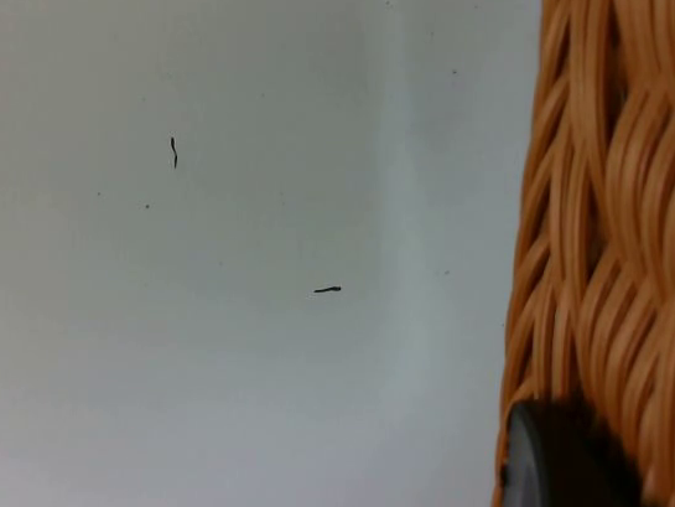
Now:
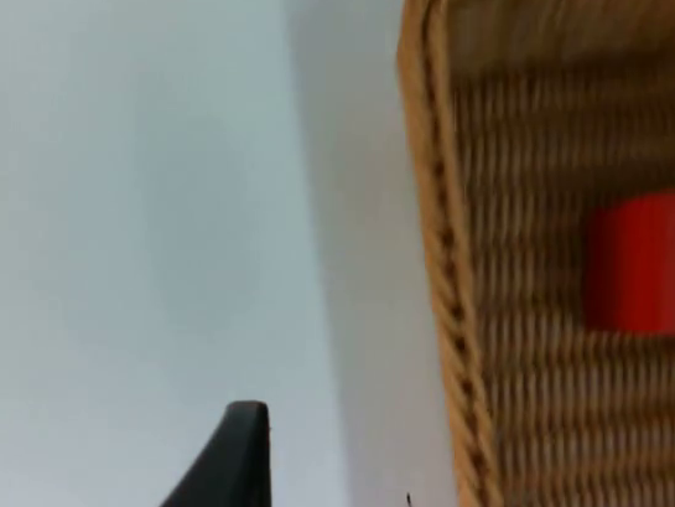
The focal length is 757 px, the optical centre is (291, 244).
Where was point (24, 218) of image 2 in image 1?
out of view
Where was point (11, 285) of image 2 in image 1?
out of view
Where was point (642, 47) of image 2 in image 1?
out of view
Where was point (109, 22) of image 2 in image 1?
out of view
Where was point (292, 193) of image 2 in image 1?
out of view
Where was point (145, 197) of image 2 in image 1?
out of view
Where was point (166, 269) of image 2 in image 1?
out of view
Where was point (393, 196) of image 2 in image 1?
out of view
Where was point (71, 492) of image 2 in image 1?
out of view
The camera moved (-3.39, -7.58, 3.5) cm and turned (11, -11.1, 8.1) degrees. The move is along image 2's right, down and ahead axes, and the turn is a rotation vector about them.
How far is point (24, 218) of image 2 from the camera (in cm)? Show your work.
Same point in image 1: out of view, so can't triangulate
Depth by eye ≈ 30.0 cm
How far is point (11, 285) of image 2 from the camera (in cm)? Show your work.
Same point in image 1: out of view, so can't triangulate
Depth by eye ≈ 29.8 cm
